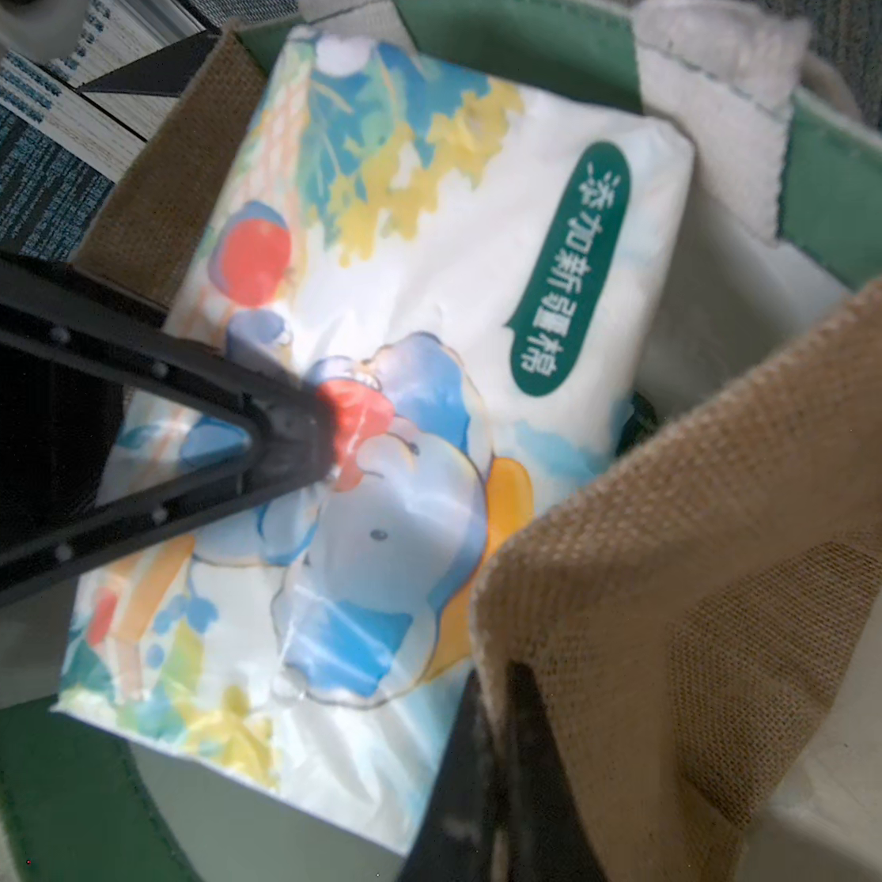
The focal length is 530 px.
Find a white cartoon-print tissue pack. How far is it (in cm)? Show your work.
Location: (436, 247)
Edge pixels: (228, 774), (516, 85)
Size in the image = √((516 - 228)² + (774 - 85)²) = 747 px
True size ≈ 15.3 cm
Distance = focal length × true size / size in the image = 530 × 15.3 / 747 = 10.9 cm
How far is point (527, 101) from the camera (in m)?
0.115
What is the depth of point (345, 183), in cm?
12.1
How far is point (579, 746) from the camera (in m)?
0.103
